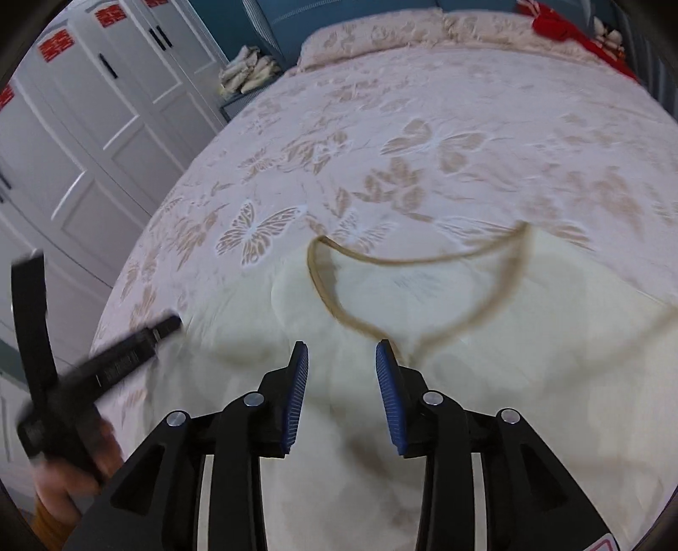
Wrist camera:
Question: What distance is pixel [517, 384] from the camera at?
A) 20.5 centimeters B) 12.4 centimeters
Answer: B

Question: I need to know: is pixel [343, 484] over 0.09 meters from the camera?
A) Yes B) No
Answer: A

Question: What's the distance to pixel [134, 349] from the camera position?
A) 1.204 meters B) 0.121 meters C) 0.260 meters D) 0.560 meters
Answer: B

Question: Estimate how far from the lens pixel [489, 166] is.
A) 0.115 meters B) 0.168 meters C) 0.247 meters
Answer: C

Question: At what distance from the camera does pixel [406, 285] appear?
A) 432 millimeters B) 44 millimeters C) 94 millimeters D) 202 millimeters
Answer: D

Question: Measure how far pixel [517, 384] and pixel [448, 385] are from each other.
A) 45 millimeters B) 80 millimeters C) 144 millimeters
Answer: A

